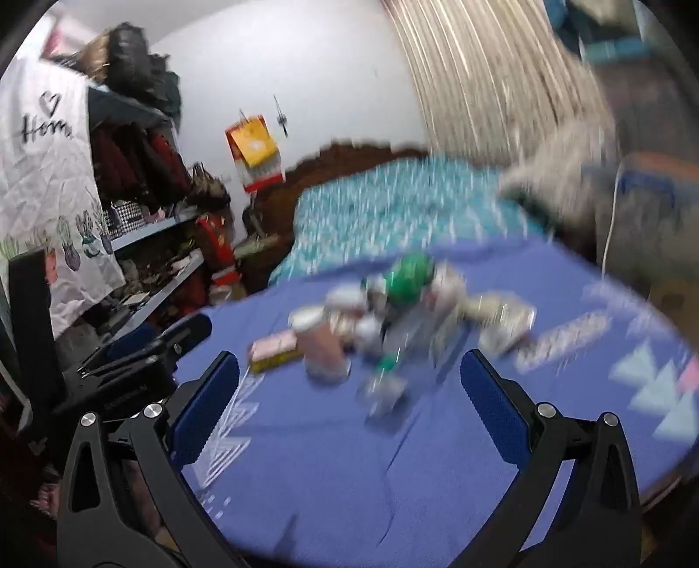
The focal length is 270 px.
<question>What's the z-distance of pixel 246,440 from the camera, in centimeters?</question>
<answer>26.1 cm</answer>
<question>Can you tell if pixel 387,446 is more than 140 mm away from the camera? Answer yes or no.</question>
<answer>yes</answer>
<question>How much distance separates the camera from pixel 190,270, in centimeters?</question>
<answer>165.7 cm</answer>
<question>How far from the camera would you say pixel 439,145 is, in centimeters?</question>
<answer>218.1 cm</answer>
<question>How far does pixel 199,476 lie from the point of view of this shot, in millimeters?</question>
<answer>211 mm</answer>
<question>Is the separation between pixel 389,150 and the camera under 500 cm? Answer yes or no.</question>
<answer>yes</answer>
